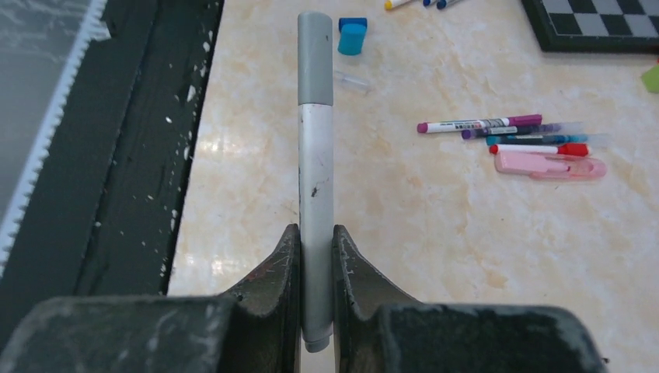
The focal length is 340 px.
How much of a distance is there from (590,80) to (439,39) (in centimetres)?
19.2

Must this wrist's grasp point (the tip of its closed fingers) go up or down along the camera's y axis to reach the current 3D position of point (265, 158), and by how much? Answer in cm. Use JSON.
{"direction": "up", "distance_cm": 4.9}

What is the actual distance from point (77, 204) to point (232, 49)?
0.210 metres

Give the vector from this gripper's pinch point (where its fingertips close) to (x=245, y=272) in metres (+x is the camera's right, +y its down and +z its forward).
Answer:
(-0.065, 0.048, 0.126)

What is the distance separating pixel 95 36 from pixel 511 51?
0.464 m

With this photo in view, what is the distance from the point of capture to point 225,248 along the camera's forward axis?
281mm

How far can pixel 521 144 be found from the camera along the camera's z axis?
1.146 ft

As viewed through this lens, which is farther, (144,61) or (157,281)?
(144,61)

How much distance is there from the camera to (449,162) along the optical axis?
1.107 ft

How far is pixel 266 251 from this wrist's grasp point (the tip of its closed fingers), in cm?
14.7

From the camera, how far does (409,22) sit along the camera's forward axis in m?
0.404

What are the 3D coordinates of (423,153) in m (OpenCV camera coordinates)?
(0.094, -0.036, 0.337)

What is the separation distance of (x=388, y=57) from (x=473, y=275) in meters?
0.248

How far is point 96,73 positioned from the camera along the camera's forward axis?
12.56 inches

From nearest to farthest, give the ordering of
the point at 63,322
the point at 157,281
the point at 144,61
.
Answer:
the point at 63,322 → the point at 157,281 → the point at 144,61

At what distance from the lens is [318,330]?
0.386 ft

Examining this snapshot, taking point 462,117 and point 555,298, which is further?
point 462,117

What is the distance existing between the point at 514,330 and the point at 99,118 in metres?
0.361

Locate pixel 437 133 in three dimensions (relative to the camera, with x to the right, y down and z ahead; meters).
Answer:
(0.112, -0.058, 0.349)

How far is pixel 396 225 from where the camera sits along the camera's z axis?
0.306 metres

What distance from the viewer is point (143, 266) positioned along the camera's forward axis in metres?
0.265

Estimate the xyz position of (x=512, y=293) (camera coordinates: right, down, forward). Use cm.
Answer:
(16.2, 9.2, 29.5)

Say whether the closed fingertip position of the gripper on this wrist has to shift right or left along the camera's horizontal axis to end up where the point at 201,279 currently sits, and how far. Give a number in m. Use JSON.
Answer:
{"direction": "left", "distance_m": 0.099}

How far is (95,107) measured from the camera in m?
0.305

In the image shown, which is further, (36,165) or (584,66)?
(584,66)

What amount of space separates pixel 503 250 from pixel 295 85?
259 millimetres

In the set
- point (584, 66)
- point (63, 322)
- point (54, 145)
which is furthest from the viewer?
point (584, 66)
